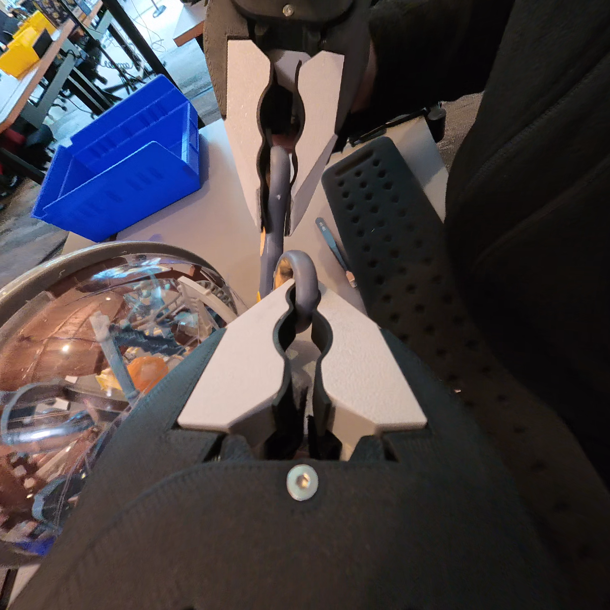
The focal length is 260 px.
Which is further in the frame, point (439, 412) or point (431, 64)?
point (431, 64)

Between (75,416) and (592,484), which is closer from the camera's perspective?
(75,416)

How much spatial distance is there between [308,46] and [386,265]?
178 mm

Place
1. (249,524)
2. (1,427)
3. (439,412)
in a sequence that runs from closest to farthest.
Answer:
(249,524)
(439,412)
(1,427)

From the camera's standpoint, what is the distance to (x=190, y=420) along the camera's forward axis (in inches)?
2.52

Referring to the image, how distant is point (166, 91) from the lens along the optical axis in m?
0.492

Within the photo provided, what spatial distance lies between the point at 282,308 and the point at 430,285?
0.182 meters

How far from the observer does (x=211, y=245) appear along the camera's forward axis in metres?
0.403

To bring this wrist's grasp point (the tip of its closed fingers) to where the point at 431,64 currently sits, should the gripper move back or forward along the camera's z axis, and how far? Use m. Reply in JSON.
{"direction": "forward", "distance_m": 0.080}

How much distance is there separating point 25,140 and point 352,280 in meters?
3.086

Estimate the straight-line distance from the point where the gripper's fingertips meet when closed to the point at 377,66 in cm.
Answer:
20.7

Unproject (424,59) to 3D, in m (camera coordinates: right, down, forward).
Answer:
(0.106, -0.218, 0.227)

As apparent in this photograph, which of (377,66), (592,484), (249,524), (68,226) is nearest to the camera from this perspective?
(249,524)

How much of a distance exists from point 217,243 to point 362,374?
377 millimetres

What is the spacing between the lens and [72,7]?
1.967m

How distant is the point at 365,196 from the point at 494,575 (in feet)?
1.041

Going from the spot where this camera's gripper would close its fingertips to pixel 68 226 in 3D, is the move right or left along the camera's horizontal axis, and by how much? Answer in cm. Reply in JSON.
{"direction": "left", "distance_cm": 44.1}

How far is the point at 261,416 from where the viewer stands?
0.067m

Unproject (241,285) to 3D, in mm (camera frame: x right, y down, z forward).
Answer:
(-87, -27, 350)

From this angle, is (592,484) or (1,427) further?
(592,484)

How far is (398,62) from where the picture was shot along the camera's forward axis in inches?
8.72

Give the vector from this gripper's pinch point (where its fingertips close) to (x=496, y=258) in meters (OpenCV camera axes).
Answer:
(0.122, -0.014, 0.012)

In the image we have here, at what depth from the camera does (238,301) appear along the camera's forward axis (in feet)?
1.106

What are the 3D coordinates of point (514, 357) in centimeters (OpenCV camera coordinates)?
(15.5, 3.9, 18.9)

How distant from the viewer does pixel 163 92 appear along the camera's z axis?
49.3 centimetres

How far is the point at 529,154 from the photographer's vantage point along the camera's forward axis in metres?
0.133

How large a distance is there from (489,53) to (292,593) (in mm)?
381
